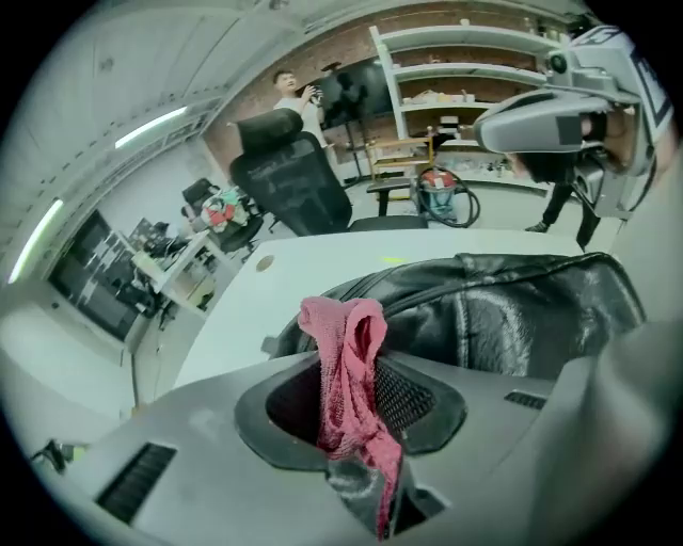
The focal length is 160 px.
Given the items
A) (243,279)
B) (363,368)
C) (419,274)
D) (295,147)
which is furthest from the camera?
(295,147)

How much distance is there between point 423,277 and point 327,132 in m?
2.950

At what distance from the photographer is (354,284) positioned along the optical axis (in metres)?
0.175

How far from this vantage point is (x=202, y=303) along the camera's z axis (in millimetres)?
1693

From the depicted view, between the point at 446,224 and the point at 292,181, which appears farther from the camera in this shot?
the point at 446,224

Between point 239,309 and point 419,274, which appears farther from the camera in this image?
point 239,309

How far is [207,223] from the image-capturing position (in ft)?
4.262

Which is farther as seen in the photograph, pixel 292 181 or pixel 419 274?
pixel 292 181

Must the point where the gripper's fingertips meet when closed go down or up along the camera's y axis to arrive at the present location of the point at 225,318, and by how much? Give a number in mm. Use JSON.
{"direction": "down", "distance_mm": 52}

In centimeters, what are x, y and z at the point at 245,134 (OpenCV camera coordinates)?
(-33.2, -46.2, 39.3)

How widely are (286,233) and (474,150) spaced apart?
9.224 ft

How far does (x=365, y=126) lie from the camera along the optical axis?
1866 millimetres

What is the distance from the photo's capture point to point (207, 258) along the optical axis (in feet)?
7.517

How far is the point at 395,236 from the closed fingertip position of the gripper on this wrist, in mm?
253

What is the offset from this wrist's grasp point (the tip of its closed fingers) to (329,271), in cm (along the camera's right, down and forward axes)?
(-3.8, -5.5, 19.3)

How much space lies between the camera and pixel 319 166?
0.697 metres

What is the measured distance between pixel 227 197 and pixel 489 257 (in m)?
1.979

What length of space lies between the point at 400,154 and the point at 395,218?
1.727 meters

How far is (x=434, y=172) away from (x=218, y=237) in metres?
2.164

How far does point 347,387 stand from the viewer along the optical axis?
83 mm

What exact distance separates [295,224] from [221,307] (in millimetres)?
397

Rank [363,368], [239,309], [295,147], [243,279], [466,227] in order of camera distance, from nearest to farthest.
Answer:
[363,368] < [239,309] < [243,279] < [295,147] < [466,227]

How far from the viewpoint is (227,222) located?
1426mm

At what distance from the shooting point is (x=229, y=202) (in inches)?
54.32

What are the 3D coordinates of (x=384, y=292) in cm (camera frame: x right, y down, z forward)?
(3.9, 2.1, 15.7)

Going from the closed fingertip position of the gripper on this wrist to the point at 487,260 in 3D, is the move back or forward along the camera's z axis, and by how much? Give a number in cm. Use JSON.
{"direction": "forward", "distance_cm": 2.9}

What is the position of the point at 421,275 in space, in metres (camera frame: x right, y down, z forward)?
(0.078, 0.004, 0.156)
